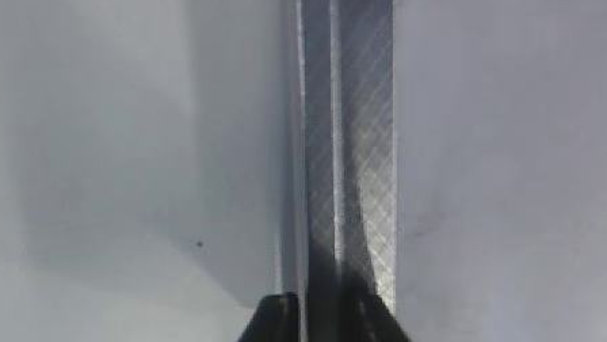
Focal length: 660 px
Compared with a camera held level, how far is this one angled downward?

approximately 71°

